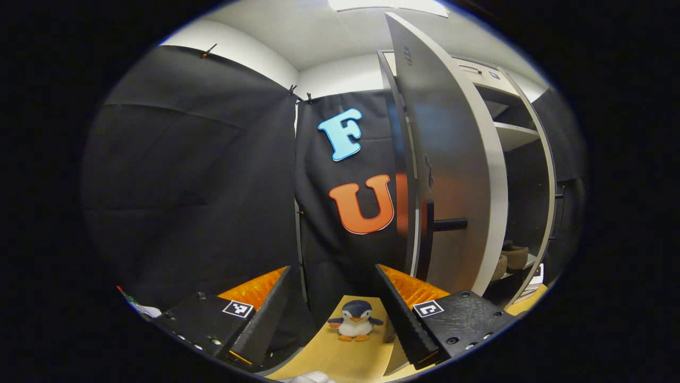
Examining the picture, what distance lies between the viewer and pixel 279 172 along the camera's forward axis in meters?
0.766

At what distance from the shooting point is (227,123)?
1.592ft

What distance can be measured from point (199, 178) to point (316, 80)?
1479 mm

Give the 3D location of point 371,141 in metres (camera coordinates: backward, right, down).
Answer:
(-0.869, 0.173, -0.324)

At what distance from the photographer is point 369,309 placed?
0.420 meters

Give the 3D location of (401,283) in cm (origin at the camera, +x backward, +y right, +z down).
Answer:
(-10.2, 4.5, 7.4)

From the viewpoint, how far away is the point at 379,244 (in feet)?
2.738

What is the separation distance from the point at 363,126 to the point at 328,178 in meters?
0.384

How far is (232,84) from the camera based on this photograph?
44.6cm

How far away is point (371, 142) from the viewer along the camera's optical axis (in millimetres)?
868

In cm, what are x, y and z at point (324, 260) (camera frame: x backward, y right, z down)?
(-91.1, -8.2, 43.5)

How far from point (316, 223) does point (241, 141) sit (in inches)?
23.11

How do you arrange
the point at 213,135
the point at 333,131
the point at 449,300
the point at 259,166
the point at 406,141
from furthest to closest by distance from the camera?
the point at 333,131 > the point at 259,166 > the point at 213,135 > the point at 406,141 > the point at 449,300

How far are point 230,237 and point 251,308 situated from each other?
0.587 metres

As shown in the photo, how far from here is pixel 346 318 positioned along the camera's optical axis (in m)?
0.426

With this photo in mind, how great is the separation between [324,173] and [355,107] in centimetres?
48.5

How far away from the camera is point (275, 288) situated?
0.311 feet

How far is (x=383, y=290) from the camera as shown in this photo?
108 millimetres

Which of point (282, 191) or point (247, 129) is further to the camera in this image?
point (282, 191)

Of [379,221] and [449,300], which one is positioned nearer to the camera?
[449,300]

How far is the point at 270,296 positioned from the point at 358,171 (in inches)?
33.01

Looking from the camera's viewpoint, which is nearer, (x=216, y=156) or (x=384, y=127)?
(x=216, y=156)

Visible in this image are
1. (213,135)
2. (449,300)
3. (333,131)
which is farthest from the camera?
(333,131)
